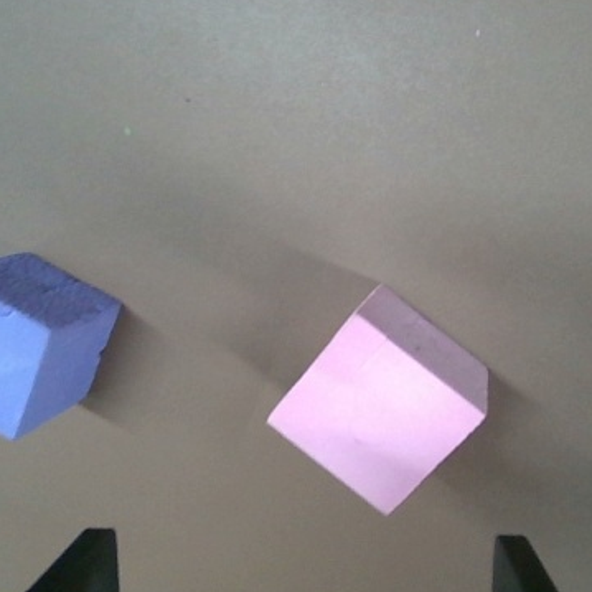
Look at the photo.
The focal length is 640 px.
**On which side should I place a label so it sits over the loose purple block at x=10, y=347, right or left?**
left

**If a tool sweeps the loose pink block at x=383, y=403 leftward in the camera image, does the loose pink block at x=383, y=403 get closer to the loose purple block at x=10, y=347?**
yes

